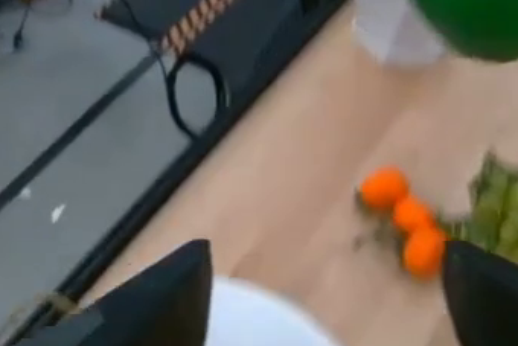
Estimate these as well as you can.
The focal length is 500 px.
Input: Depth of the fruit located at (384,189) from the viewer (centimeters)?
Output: Approx. 47.2 centimetres.
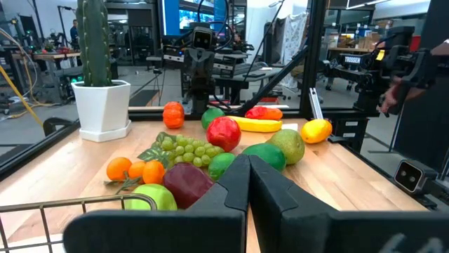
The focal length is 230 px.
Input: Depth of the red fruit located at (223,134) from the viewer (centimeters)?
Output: Approx. 49.9 centimetres.
